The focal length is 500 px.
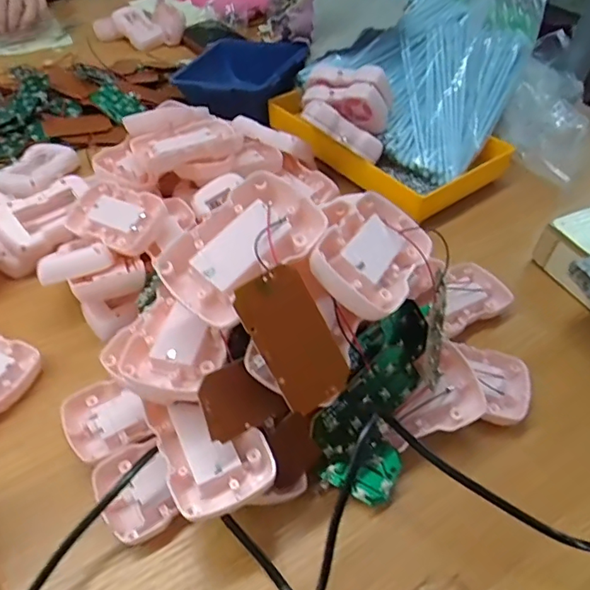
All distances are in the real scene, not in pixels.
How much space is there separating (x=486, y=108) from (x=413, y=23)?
0.123m

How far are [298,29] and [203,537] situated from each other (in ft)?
1.818

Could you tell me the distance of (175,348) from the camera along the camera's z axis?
274 millimetres

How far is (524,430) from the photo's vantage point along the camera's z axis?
0.341 metres

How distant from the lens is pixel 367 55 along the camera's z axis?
1.783 ft

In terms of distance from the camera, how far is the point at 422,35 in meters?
0.538

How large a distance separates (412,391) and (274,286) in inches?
4.65

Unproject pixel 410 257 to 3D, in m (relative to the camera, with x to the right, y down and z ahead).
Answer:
(0.070, -0.023, 0.301)

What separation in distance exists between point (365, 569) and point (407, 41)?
1.676ft

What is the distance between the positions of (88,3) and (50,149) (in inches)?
21.33

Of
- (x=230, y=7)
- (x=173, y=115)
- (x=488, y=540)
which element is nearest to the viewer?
(x=488, y=540)

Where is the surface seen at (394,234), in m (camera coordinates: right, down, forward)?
(0.060, -0.037, 0.298)

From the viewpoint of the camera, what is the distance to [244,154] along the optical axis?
1.605ft

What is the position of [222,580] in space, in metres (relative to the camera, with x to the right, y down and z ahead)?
(-0.041, 0.159, 0.276)

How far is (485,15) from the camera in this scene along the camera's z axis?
52.9 cm

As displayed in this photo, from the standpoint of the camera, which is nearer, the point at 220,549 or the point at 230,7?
the point at 220,549

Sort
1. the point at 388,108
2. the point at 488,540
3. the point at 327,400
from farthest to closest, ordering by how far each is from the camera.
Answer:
the point at 388,108 → the point at 488,540 → the point at 327,400

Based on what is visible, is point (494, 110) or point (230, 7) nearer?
point (494, 110)

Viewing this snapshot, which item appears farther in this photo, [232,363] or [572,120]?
[572,120]

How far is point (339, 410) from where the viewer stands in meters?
0.282

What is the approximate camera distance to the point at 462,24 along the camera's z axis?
52.3cm

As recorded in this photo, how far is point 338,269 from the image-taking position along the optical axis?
0.883ft

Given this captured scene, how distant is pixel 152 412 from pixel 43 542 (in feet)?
0.334
